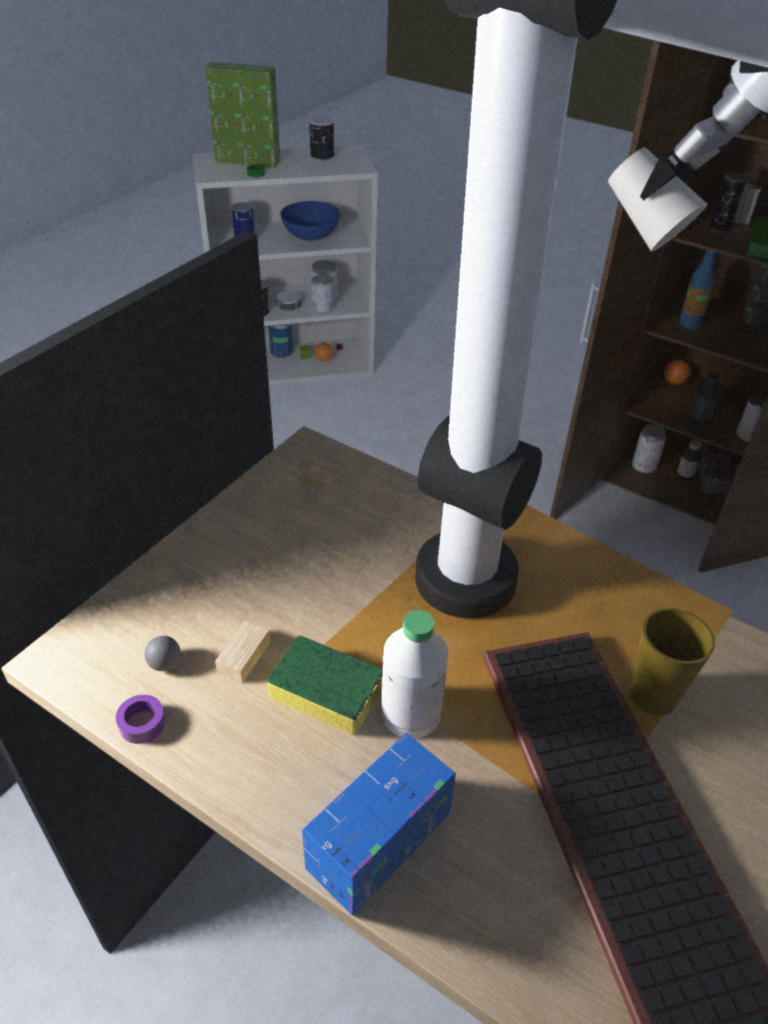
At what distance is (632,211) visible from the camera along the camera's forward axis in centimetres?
111.7

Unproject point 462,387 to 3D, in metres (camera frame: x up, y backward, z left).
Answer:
(0.122, -0.840, -0.077)

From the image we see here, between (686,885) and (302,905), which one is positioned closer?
(686,885)

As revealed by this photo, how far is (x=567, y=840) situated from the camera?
81.2 centimetres

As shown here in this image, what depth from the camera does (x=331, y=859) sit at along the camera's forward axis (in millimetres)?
731

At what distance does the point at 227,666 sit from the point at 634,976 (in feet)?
1.62

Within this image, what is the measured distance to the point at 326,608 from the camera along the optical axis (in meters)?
1.03

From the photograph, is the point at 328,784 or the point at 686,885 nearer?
the point at 686,885

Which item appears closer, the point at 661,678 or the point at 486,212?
the point at 486,212

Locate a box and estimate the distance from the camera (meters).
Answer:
(378, 822), 0.752 meters

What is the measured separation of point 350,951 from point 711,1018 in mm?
1083

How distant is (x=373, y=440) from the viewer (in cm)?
279.6

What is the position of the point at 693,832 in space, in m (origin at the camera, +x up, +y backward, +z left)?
(-0.308, -0.821, -0.298)

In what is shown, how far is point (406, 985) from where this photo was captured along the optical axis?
1.60 metres

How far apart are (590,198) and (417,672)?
13.027ft

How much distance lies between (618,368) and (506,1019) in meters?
1.88

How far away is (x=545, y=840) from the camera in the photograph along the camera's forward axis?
0.83 m

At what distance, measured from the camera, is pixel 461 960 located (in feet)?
2.44
